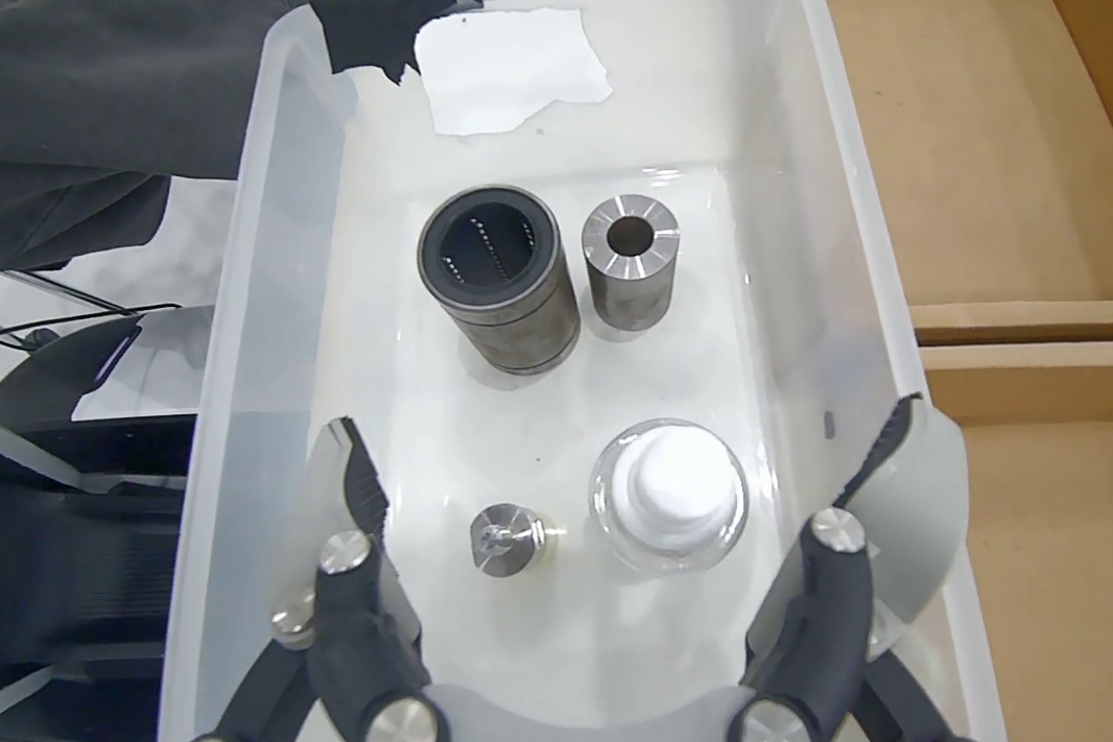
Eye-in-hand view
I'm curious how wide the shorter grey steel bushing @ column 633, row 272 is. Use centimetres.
About 3.4 centimetres.

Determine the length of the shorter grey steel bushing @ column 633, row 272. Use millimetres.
About 59 millimetres.

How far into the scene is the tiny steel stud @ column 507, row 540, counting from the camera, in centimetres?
About 16.9 centimetres.

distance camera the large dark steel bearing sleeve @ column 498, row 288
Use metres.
About 0.169 metres.

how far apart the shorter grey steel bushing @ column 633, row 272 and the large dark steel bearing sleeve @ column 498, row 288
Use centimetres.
About 5.1 centimetres.

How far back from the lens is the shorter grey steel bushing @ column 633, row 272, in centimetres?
About 18.8 centimetres.

